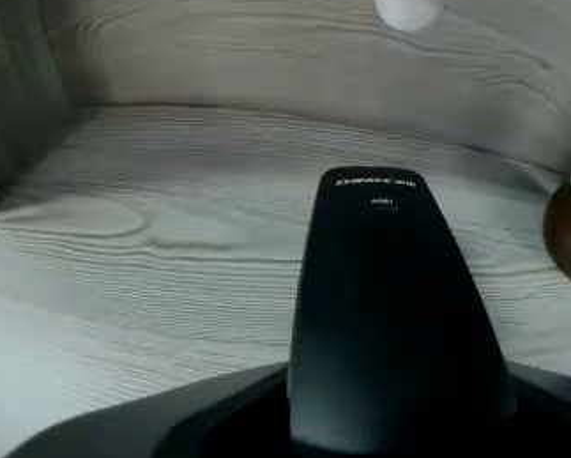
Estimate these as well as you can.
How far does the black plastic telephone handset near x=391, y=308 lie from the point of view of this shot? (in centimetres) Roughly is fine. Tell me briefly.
Estimated at 10 cm.
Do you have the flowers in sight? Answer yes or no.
no
